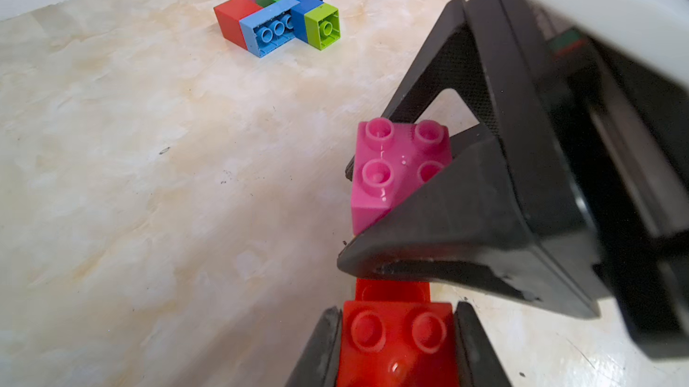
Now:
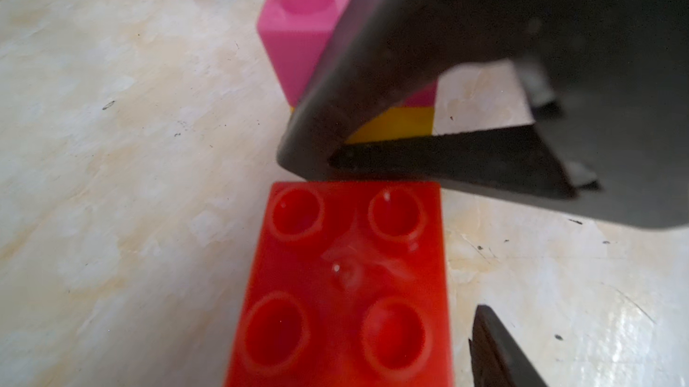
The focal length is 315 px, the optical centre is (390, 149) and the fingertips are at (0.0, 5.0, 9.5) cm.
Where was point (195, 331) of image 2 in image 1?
[238, 351]
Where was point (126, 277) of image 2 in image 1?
[181, 301]
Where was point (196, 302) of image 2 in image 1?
[239, 326]
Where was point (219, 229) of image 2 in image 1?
[258, 266]
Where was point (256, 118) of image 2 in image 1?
[289, 174]
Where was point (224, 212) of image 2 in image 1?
[262, 253]
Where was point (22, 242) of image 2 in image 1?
[92, 264]
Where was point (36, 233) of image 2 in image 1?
[104, 258]
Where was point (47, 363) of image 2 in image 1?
[116, 369]
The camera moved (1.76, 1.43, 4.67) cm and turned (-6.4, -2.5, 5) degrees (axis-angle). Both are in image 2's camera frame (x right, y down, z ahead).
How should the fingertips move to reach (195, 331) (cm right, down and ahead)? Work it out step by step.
Same point in image 1: (238, 351)
Lens distortion: small
Without the rotation = (238, 351) rotated by (6.4, 2.5, -5) degrees = (279, 312)
Disparity in x = 279 - 195 = 84 px
Pixels from centre = 279 - 390 = -111 px
Depth = (focal length * move right - pixels from centre * move ahead) / disparity = (315 * 1.76 - (-111) * 4.67) / 84 = (554.4 - (-518.37)) / 84 = 1072.77 / 84 = 12.8 cm
Right of the camera ~ -8.0 cm
Down from the camera ~ 7.0 cm
Offset = (right, down, depth) - fingertips = (-8.0, 7.0, 12.8) - (0.0, 5.0, 9.5) = (-8.0, 2.0, 3.3) cm
Would closing now pinch that exact spot? no
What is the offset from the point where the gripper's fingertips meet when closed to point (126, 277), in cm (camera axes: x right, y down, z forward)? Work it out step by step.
Same point in image 1: (181, 301)
Lens distortion: small
Without the rotation = (181, 301) rotated by (6.4, 2.5, -5) degrees = (221, 272)
Disparity in x = 221 - 126 = 95 px
Pixels from centre = 221 - 390 = -169 px
Depth = (focal length * move right - pixels from centre * move ahead) / disparity = (315 * 1.76 - (-169) * 4.67) / 95 = (554.4 - (-789.23)) / 95 = 1343.63 / 95 = 14.1 cm
Right of the camera ~ -11.8 cm
Down from the camera ~ 5.4 cm
Offset = (right, down, depth) - fingertips = (-11.8, 5.4, 14.1) - (0.0, 5.0, 9.5) = (-11.8, 0.4, 4.6) cm
Would closing now pinch that exact spot? no
